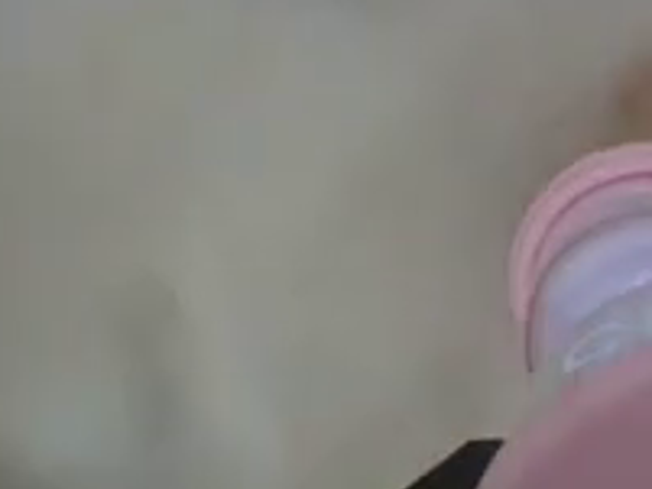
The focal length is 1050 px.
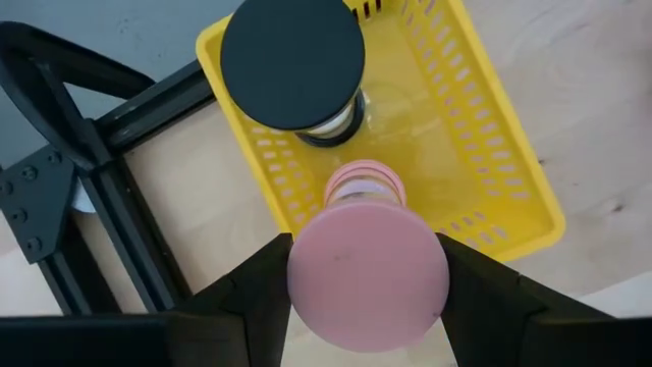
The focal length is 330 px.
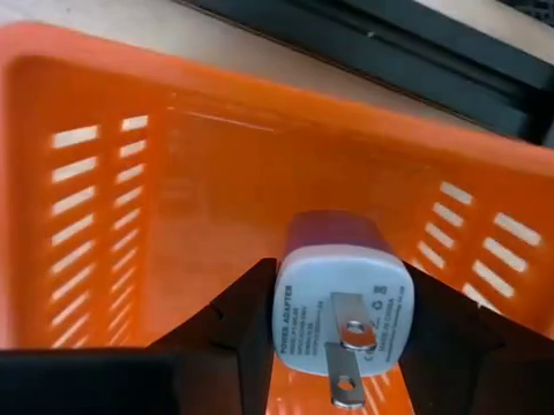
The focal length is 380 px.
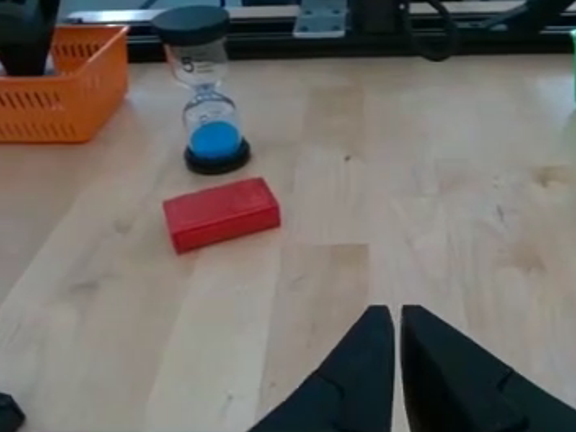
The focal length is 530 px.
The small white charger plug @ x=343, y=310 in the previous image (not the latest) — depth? 7.2cm
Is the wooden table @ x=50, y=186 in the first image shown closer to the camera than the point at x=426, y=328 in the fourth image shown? no
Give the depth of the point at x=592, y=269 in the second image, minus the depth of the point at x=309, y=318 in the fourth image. -6.8cm
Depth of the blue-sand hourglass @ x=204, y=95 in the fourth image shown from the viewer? 34.9cm
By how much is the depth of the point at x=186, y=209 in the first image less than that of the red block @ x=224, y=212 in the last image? 9.7cm
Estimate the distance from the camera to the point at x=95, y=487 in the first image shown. 22.4cm
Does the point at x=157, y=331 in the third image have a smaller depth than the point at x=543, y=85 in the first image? yes
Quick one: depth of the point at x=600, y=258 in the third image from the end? 18.5cm
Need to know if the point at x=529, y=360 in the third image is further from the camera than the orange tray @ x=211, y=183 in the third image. no
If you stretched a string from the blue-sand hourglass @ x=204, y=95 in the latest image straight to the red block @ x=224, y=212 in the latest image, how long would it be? 9.0cm
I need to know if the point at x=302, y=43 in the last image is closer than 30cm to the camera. no
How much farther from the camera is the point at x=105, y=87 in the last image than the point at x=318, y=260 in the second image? 34.1cm
